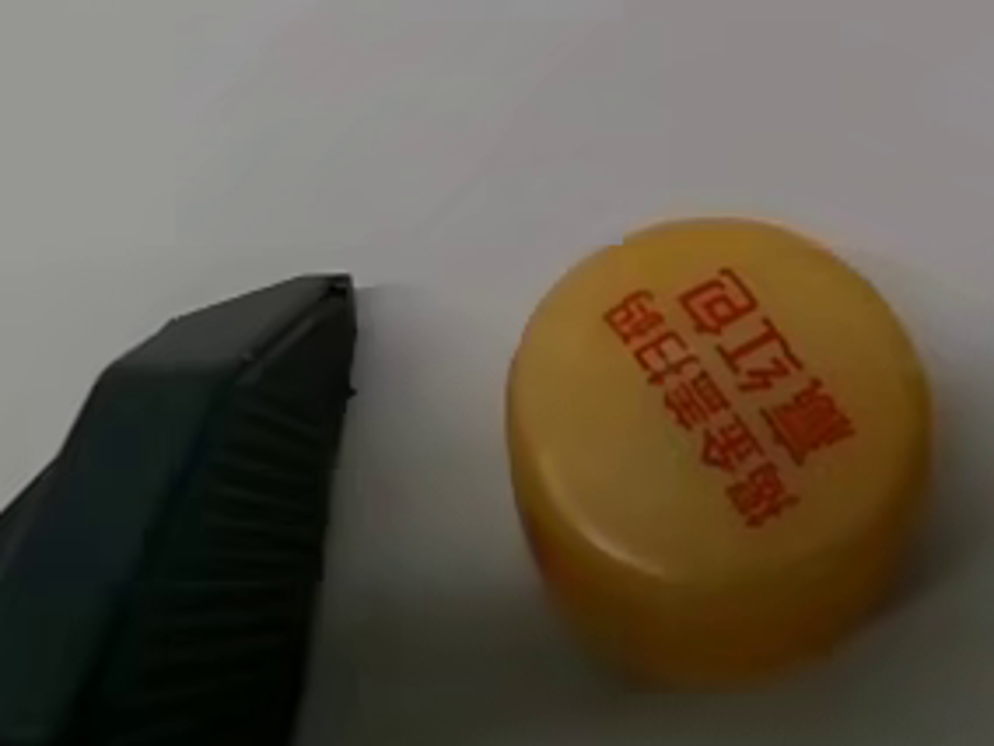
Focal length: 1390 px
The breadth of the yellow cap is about 2.5 cm.
